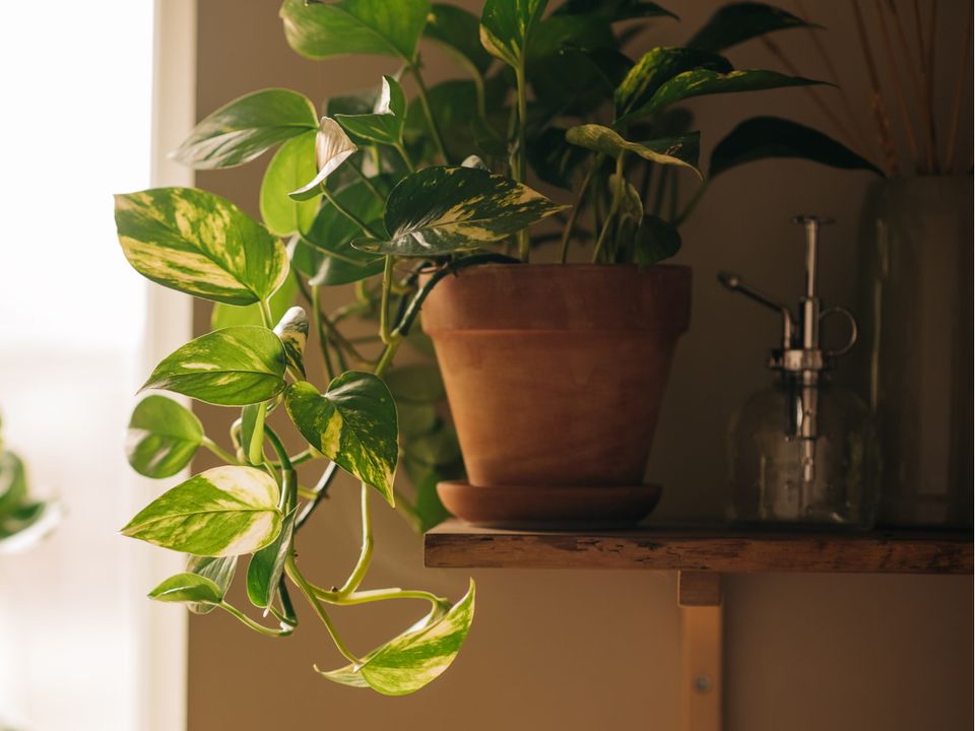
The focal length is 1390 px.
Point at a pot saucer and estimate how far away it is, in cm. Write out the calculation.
Location: (550, 504)
Edges: (444, 504), (657, 504)
Span in the image = 657 - 444 = 213 px
Physical span ~ 12.0 cm
Distance from the camera = focal length * physical span / span in the image = 1390 * 12.0 / 213 = 78.3 cm
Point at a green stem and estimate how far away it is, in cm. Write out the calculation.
Location: (518, 149)
Edges: (520, 64), (523, 262)
Span in the image = sqrt((523 - 520)**2 + (262 - 64)**2) = 198 px
Physical span ~ 11.2 cm
Distance from the camera = focal length * physical span / span in the image = 1390 * 11.2 / 198 = 78.6 cm
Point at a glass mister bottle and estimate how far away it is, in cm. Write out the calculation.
Location: (803, 424)
Edges: (798, 218), (806, 526)
Span in the image = sqrt((806 - 798)**2 + (526 - 218)**2) = 308 px
Physical span ~ 17.7 cm
Distance from the camera = focal length * physical span / span in the image = 1390 * 17.7 / 308 = 79.9 cm
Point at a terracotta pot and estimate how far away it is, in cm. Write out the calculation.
Location: (556, 387)
Edges: (529, 522), (579, 267)
Span in the image = sqrt((579 - 529)**2 + (522 - 267)**2) = 260 px
Physical span ~ 14.5 cm
Distance from the camera = focal length * physical span / span in the image = 1390 * 14.5 / 260 = 77.5 cm
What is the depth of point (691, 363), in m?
0.90
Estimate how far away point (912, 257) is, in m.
0.80
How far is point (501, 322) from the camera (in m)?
0.77
